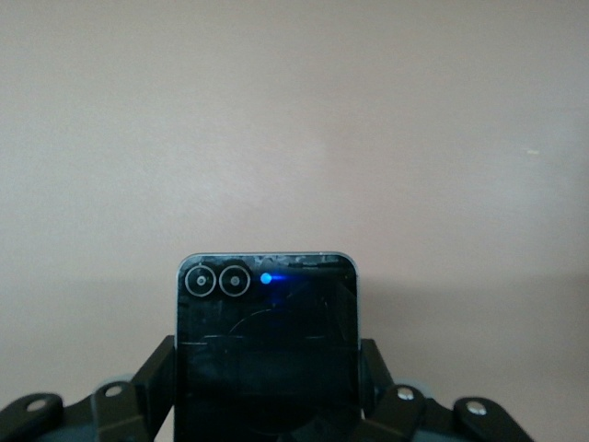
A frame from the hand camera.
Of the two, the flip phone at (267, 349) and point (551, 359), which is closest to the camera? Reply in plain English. For the flip phone at (267, 349) versus point (551, 359), closer to the camera is the flip phone at (267, 349).
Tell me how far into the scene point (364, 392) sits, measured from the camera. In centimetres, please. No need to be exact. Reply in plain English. The z-distance from the camera to point (364, 392) is 14 cm.
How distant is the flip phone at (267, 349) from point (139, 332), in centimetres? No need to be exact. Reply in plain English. The direct distance between point (139, 332) and the flip phone at (267, 349) works out to 21 cm.
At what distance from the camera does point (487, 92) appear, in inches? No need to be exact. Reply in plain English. From the lens, point (487, 92) is about 13 in away.
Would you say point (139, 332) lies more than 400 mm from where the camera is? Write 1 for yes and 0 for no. 0
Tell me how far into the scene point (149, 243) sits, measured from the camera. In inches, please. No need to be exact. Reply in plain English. The depth of point (149, 243) is 12 in.
